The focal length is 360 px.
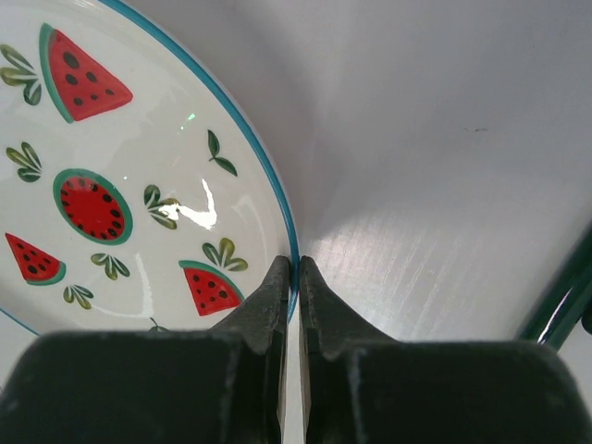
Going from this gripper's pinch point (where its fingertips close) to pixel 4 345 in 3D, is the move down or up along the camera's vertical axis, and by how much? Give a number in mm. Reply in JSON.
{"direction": "down", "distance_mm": 80}

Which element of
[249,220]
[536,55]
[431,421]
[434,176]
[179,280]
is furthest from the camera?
[179,280]

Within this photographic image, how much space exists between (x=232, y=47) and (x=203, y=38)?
1.0 centimetres

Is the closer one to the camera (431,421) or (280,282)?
(431,421)

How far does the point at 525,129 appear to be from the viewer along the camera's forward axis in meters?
0.117

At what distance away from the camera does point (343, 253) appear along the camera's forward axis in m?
0.159

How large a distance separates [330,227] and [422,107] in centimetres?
5.9

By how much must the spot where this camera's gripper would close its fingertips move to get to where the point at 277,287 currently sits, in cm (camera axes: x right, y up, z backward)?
(-0.4, -0.2, 4.3)

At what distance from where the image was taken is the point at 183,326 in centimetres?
20.0

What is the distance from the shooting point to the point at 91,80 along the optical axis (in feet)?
0.442

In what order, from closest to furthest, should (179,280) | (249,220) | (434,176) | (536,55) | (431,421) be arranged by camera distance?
(431,421) < (536,55) < (434,176) < (249,220) < (179,280)

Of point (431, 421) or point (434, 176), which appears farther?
point (434, 176)

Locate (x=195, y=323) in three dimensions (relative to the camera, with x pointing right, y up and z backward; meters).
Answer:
(-0.056, -0.055, -0.196)

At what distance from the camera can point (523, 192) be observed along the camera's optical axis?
12.7cm

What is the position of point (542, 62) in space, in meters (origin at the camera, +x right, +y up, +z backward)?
(0.072, 0.047, -0.106)

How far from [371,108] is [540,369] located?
0.104 metres

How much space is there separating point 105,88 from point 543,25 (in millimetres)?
146

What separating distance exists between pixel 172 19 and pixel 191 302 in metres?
0.129

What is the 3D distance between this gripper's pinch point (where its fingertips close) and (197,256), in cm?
5.1

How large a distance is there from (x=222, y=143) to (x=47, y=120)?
7.7cm

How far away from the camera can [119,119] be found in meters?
0.141

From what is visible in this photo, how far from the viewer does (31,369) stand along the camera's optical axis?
0.032 m

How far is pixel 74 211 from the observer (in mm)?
173

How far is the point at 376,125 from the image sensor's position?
0.126 m

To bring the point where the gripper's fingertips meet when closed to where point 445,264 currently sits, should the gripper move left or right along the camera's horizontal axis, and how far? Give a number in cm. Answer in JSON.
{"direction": "right", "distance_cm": 6.3}

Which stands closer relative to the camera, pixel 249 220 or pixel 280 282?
pixel 280 282

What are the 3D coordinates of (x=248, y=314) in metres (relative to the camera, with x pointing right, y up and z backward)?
(-0.012, -0.022, -0.087)
